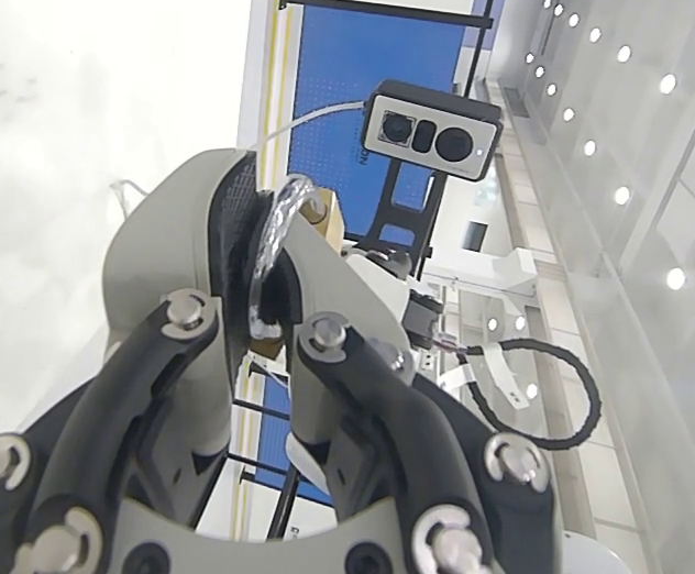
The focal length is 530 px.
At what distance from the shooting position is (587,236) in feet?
21.503

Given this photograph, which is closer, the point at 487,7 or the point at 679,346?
the point at 487,7

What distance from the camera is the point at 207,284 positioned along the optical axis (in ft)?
0.341

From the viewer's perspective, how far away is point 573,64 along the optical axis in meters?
6.891

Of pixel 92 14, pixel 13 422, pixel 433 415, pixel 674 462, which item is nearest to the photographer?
pixel 433 415

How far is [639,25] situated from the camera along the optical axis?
5961 millimetres

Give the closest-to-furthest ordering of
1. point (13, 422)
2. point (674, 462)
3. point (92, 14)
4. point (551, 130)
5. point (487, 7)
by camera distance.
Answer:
point (92, 14)
point (13, 422)
point (487, 7)
point (674, 462)
point (551, 130)

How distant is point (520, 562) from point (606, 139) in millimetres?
7250

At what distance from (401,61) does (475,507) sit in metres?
3.133

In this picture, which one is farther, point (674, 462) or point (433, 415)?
point (674, 462)

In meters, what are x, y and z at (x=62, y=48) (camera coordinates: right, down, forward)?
(-0.168, -0.139, 0.274)

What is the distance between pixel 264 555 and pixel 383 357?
0.041m

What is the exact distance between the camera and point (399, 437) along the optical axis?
8.1cm

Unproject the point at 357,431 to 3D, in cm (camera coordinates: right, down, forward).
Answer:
(0.1, 2.3, 8.9)

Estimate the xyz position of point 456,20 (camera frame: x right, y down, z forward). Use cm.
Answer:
(58.9, -139.8, 268.6)

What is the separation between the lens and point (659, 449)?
5.359 meters

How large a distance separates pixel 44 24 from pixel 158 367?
0.266 metres

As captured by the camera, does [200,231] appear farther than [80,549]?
Yes

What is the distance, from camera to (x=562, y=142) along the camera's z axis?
7016 millimetres

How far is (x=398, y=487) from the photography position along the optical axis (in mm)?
76

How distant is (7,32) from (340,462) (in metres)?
0.268

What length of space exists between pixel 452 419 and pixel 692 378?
19.376 feet

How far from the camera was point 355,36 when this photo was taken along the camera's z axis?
2.872 m
